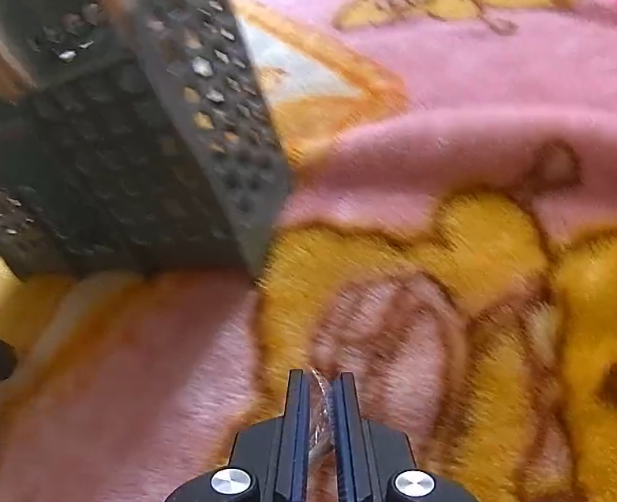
Between the caddy @ x=135, y=175 and the point at x=563, y=305, the object deeper in the scene is the caddy @ x=135, y=175.
Relative to the camera, the point at x=582, y=151 sits at a depth of 18.0 cm.
Relative to the camera, the point at x=372, y=433 sits at a depth of 9.4 cm.
Of the point at x=359, y=441 and the point at x=108, y=479, the shallower in depth is the point at x=359, y=441.
The depth of the point at x=479, y=275 is 16.9 cm.
